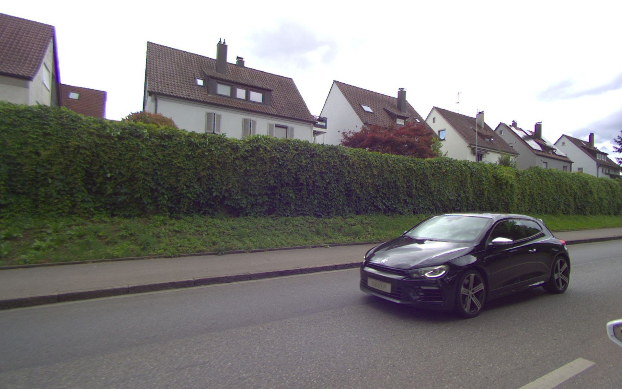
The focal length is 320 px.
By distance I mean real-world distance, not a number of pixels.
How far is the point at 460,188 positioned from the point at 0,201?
1857cm

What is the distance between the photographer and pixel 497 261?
4791 millimetres

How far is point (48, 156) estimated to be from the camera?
8562 millimetres

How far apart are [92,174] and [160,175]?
180 centimetres

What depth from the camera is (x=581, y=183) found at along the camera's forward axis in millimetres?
24509

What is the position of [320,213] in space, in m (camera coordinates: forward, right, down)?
(13.01, 0.28, 0.65)

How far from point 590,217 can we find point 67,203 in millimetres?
30345

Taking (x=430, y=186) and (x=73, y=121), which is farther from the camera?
(x=430, y=186)

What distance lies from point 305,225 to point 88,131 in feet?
23.7

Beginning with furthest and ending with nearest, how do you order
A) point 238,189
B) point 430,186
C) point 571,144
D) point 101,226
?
1. point 571,144
2. point 430,186
3. point 238,189
4. point 101,226

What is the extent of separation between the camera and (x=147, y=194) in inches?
398

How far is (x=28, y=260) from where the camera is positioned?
683 centimetres

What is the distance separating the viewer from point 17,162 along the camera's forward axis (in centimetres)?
827

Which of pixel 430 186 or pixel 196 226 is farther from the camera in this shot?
pixel 430 186

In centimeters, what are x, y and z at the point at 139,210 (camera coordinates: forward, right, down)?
(1011, -552, 41)

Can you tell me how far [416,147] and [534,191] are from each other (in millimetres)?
9025

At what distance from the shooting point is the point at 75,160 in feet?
29.4

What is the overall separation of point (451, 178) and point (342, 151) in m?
7.23

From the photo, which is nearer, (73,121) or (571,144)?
(73,121)

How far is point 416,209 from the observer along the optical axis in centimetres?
1568

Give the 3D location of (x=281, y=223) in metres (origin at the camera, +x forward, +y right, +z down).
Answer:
(11.27, -1.15, 0.91)

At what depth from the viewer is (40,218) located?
835 centimetres

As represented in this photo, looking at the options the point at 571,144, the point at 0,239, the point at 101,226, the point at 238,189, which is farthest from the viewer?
the point at 571,144
